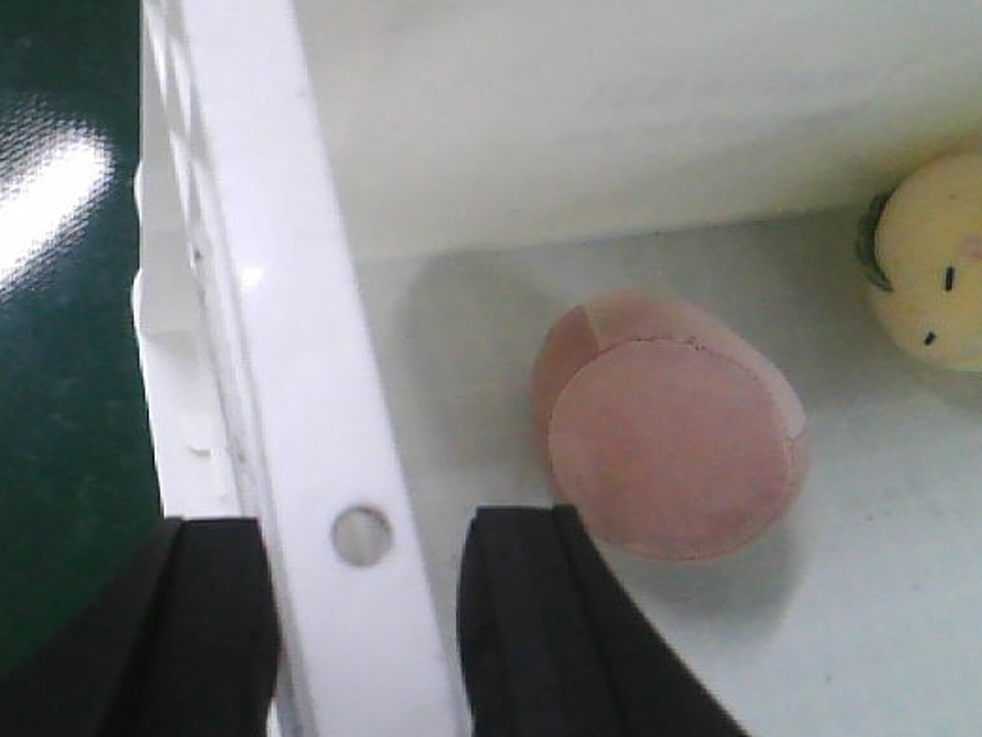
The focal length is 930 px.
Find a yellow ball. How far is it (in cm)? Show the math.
Location: (924, 247)
Endpoints: (925, 166), (925, 360)
Size in pixels = 360 − 166 = 194 px
Physical size ≈ 7.3 cm
Depth = focal length × physical size ÷ size in pixels = 930 × 7.3 ÷ 194 = 35.0 cm
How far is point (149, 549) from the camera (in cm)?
10.0
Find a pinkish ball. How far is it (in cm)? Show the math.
Location: (668, 423)
Endpoints: (575, 308), (751, 539)
Size in pixels = √((751 − 575)² + (539 − 308)²) = 290 px
Physical size ≈ 9.4 cm
Depth = focal length × physical size ÷ size in pixels = 930 × 9.4 ÷ 290 = 30.1 cm
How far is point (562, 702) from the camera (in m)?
0.075
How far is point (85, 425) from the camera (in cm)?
37.2
